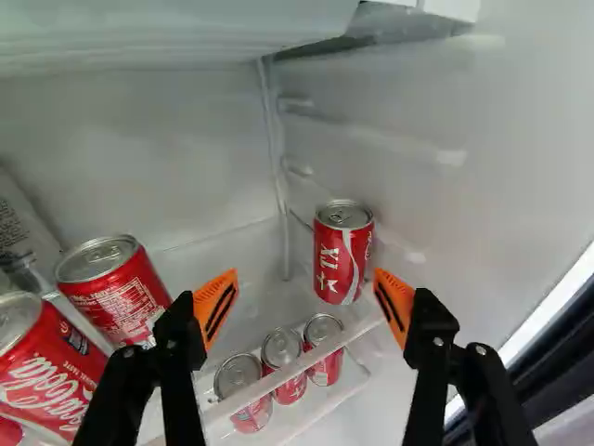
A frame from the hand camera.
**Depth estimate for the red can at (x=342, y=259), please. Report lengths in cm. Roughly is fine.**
20 cm

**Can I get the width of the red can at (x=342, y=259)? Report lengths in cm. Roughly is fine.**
6 cm

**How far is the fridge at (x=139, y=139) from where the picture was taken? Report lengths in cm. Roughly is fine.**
28 cm

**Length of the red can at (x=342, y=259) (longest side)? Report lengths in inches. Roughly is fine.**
4 in

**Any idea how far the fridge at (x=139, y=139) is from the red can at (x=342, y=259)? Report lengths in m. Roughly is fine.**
0.29 m

